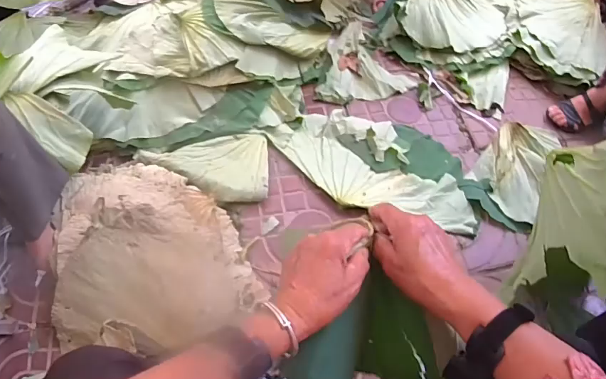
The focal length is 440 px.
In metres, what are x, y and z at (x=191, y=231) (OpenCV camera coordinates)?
(-0.208, 0.078, 0.797)

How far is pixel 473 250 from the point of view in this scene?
85.1cm

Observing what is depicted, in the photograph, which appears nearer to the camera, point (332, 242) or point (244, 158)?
point (332, 242)

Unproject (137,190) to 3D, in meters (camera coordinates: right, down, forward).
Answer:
(-0.327, -0.001, 0.826)

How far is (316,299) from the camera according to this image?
1.178ft

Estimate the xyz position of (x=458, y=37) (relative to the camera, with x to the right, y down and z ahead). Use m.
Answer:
(0.447, -0.412, 1.103)

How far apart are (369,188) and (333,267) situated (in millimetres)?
578

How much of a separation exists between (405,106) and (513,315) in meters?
0.800

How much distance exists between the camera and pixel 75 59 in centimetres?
84.7

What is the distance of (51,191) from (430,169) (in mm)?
787

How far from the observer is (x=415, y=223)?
1.307 feet

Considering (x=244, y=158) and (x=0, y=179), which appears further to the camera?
(x=244, y=158)

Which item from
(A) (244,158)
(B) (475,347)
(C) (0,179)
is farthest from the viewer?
(A) (244,158)

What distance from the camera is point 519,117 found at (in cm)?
104.0

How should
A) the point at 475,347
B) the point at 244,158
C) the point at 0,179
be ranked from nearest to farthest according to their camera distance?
1. the point at 475,347
2. the point at 0,179
3. the point at 244,158

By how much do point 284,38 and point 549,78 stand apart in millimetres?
729

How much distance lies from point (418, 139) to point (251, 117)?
397 millimetres

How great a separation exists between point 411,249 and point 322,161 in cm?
60.1

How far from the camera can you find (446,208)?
0.901m

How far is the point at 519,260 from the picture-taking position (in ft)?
2.340

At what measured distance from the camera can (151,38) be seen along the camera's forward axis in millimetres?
1055

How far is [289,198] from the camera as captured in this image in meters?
0.934
